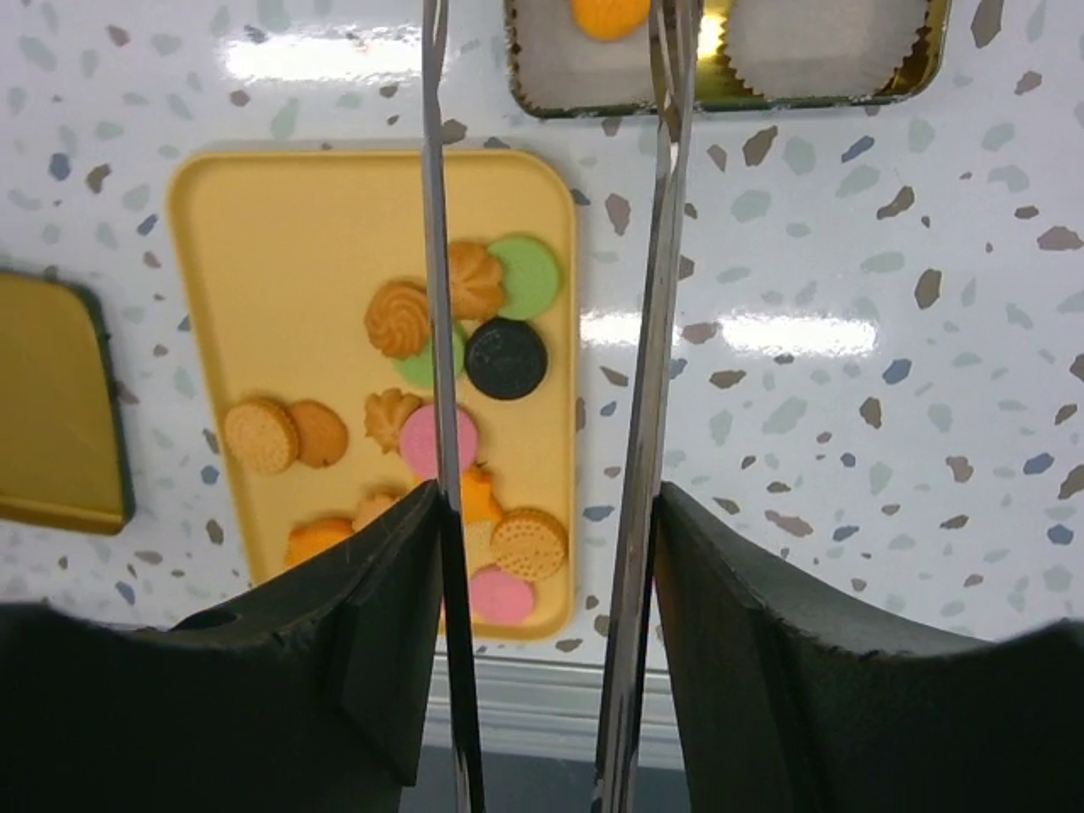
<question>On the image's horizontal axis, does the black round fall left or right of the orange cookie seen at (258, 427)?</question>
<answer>right</answer>
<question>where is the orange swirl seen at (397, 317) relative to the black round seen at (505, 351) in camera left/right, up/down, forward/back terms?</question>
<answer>left 0.057 m, up 0.017 m and back 0.008 m</answer>
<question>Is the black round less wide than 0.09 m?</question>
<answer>yes</answer>
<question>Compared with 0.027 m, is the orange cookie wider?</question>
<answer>yes</answer>
